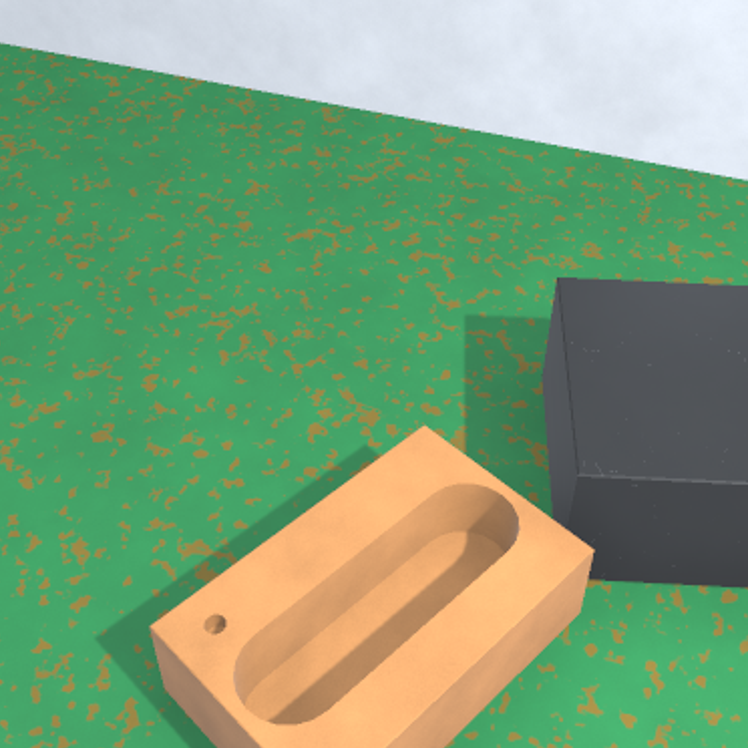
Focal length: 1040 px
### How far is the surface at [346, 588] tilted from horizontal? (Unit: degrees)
About 90°.

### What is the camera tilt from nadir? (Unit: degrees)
About 46°.

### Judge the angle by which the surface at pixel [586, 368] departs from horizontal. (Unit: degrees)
About 0°.

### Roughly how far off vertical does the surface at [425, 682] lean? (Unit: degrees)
About 90°.

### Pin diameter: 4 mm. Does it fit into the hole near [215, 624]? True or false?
True.

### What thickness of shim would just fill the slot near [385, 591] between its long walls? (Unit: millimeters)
About 44 mm.

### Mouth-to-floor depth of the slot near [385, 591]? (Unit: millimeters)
About 35 mm.

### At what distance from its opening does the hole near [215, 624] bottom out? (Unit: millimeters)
About 8 mm.

